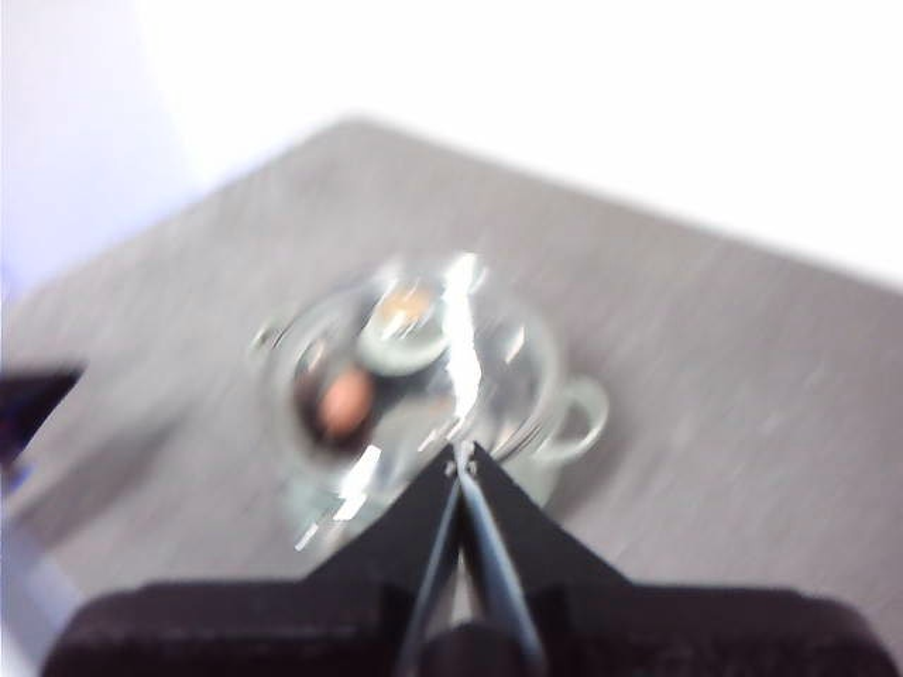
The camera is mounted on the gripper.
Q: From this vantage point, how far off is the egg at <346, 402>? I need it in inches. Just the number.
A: 21
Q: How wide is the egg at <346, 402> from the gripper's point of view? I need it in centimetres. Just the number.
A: 4
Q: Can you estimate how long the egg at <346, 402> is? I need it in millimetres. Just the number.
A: 62
